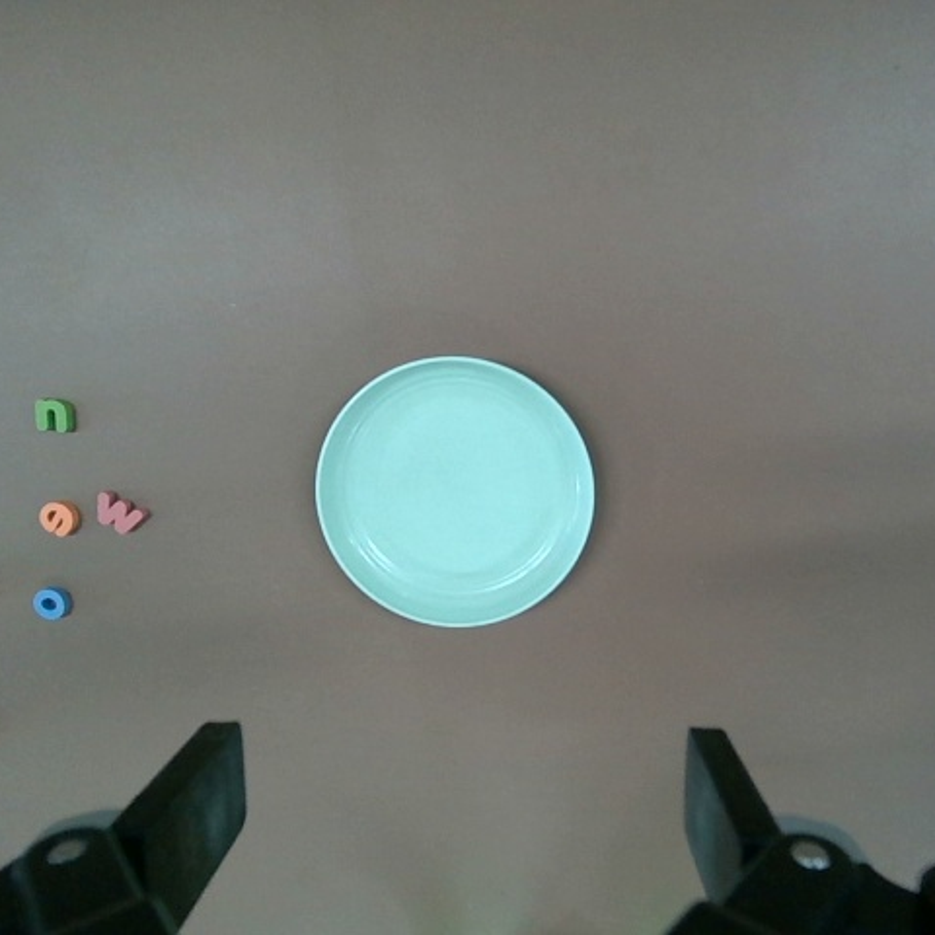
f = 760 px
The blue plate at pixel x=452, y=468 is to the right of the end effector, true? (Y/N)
N.
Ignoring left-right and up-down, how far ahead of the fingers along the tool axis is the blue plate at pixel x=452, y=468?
396 mm.
